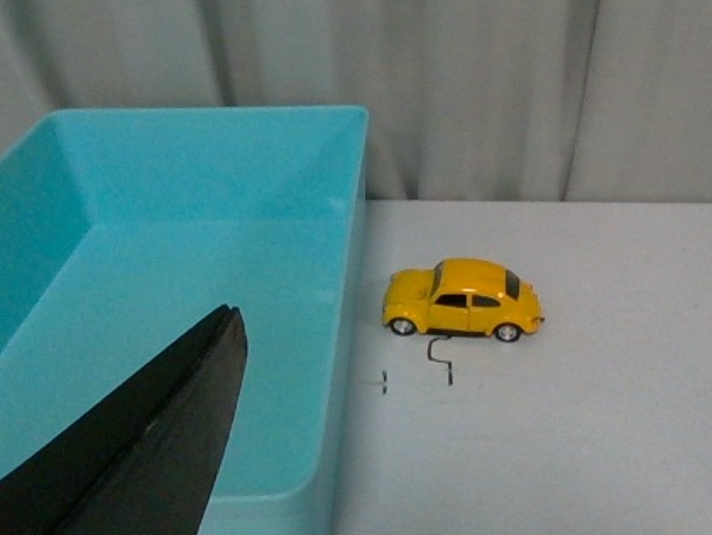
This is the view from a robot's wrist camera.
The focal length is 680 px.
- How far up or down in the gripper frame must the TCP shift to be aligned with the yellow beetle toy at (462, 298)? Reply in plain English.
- Go 8.7 inches down.
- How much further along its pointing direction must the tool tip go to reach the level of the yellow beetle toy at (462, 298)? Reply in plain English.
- 10.2 inches along the approach axis.
